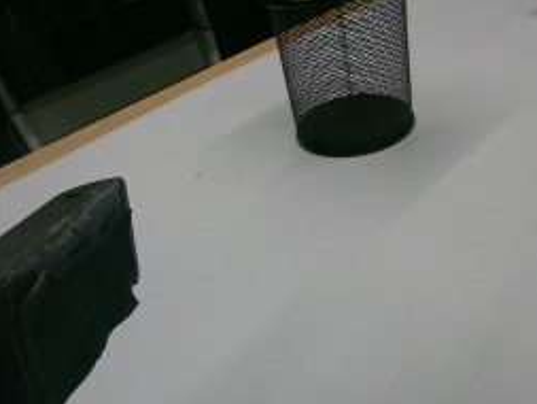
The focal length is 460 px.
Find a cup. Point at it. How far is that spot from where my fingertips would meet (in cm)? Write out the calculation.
Where the fingertips would meet: at (348, 227), depth ≈ 11.2 cm
Cup: at (347, 60), depth ≈ 26.6 cm
Forward = object depth - fingertip depth = 26.6 - 11.2 = 15.4 cm
Right of the fingertips ≈ 1.3 cm
Down from the fingertips ≈ -9.3 cm
Distance = √(forward² + right² + down²) = √(15.4² + 1.3² + (-9.3)²) = 18.0 cm
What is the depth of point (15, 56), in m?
1.487
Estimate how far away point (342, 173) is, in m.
0.288
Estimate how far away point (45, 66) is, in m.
1.593
